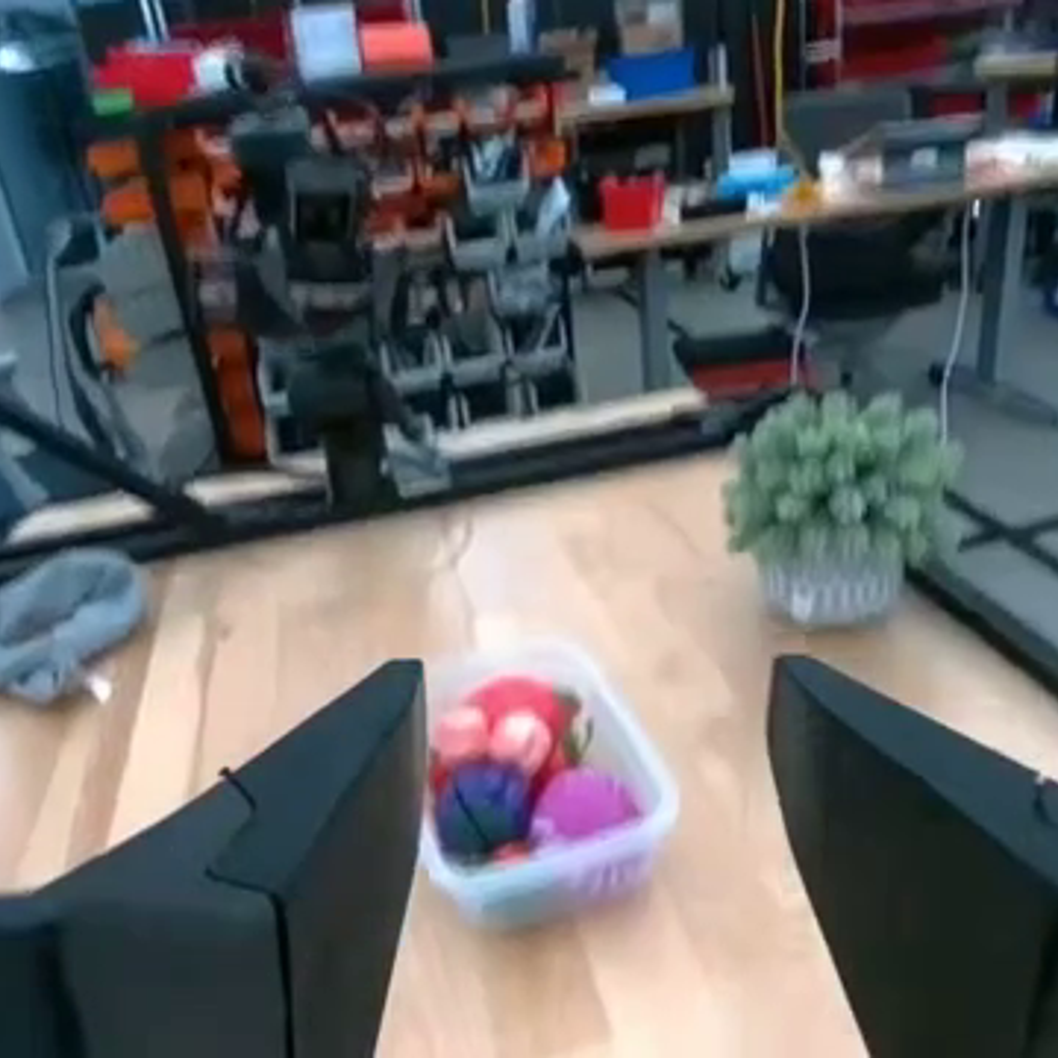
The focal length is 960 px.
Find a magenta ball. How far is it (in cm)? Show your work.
Pixel: (589, 803)
Endpoints: (533, 820), (625, 787)
Size in the image = sqrt((625 - 533)^2 + (820 - 787)^2) = 98 px
Real size ≈ 4.6 cm
Depth = focal length * real size / size in the image = 960 * 4.6 / 98 = 45.1 cm
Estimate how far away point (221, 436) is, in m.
2.834
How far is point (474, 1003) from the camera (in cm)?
40.8
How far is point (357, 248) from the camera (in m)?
0.688
